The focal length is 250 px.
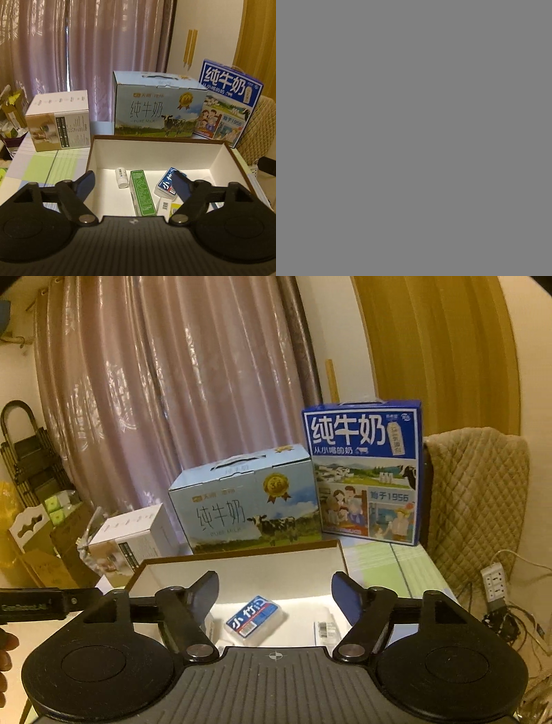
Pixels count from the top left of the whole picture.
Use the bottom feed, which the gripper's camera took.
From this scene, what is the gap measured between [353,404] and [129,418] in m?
1.364

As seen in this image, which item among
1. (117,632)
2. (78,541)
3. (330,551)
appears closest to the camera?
(117,632)

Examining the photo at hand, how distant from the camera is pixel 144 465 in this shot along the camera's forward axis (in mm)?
1428

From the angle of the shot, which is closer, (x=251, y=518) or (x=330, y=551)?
(x=330, y=551)

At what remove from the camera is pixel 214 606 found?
44.5 cm

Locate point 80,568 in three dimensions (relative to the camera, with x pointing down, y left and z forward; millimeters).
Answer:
(261, 944, 971)

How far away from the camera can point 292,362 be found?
3.646 feet

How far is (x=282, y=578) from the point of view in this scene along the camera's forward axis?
406 mm

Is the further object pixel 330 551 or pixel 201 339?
pixel 201 339

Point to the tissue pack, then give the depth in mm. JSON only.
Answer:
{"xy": [256, 616], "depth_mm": 375}

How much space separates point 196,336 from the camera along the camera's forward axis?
42.50 inches

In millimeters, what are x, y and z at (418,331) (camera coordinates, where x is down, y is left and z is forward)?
(-410, -318, 400)

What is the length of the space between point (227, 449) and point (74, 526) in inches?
36.72

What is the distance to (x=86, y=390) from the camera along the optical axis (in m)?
1.160

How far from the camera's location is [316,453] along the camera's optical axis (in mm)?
499

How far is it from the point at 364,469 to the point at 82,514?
1345 millimetres

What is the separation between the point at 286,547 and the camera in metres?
0.380

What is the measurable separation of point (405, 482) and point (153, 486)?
58.12 inches
